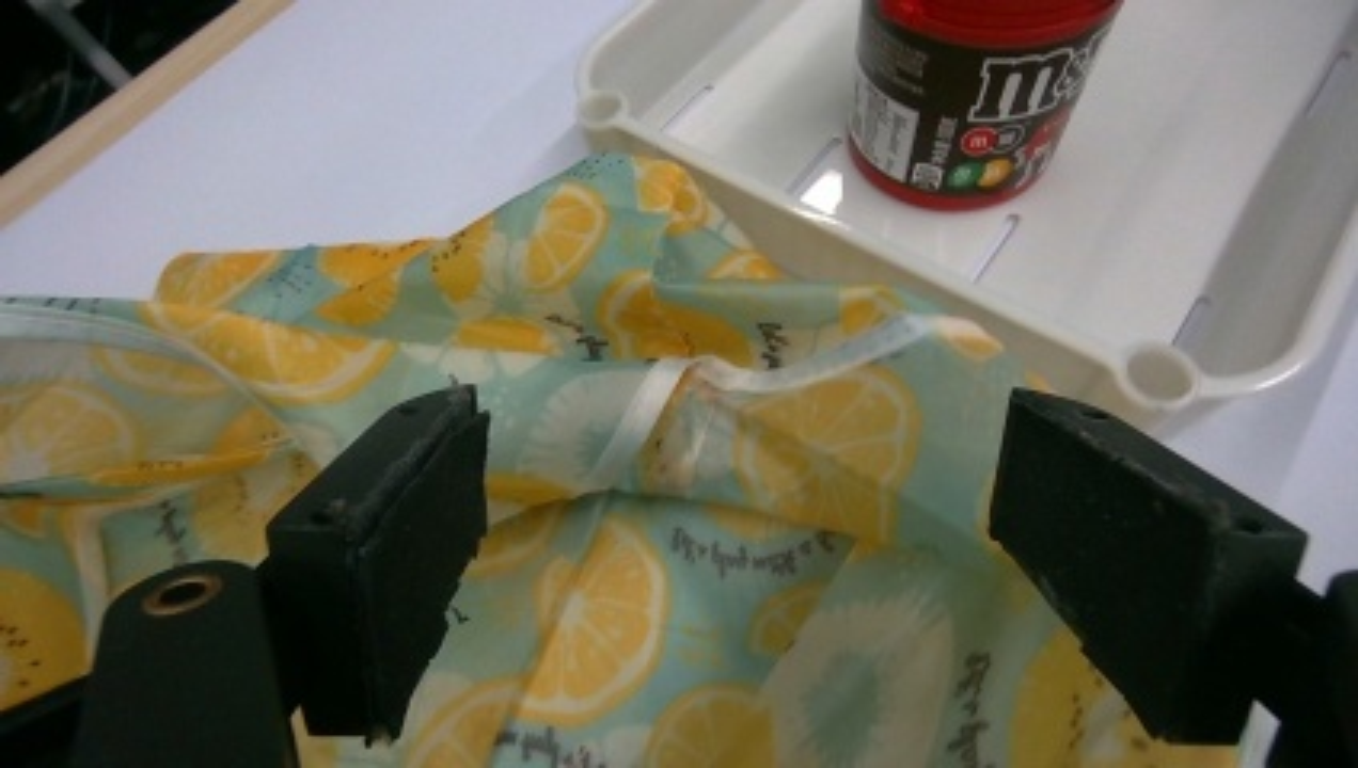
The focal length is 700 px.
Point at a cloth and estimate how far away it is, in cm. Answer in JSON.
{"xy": [741, 600], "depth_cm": 16.7}
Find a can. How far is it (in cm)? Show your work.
Location: (975, 65)
Edges: (853, 105), (1074, 105)
Size in the image = 1074 - 853 = 221 px
Real size ~ 5.9 cm
Depth = focal length * real size / size in the image = 700 * 5.9 / 221 = 18.7 cm
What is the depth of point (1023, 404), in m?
0.089
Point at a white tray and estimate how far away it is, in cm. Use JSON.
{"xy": [1157, 273], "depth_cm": 20.1}
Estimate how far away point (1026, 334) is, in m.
0.158
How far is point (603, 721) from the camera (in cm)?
16.4
